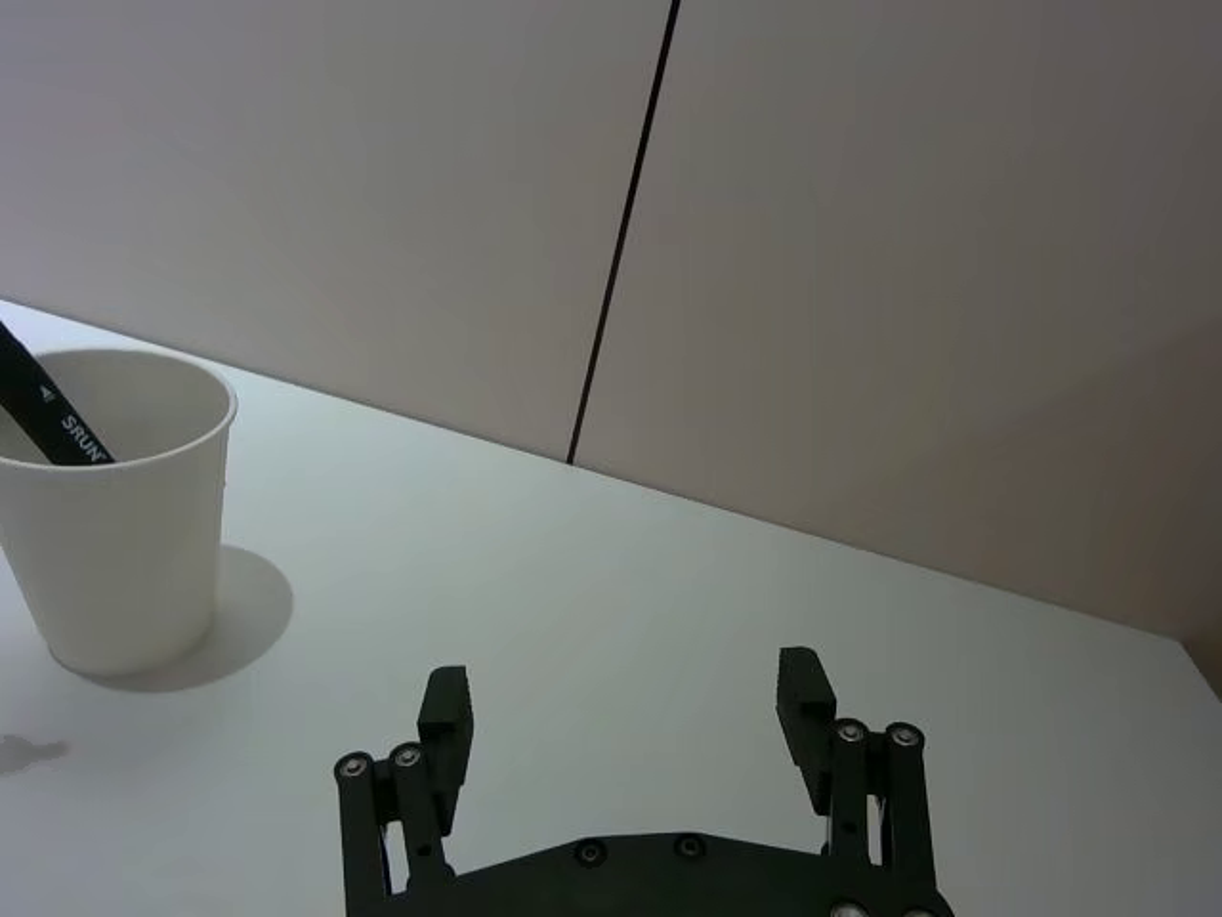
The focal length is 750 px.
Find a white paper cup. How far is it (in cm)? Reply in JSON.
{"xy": [111, 545], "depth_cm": 26.0}
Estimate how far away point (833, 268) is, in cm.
41.4
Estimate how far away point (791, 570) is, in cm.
47.3
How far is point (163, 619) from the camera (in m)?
0.30
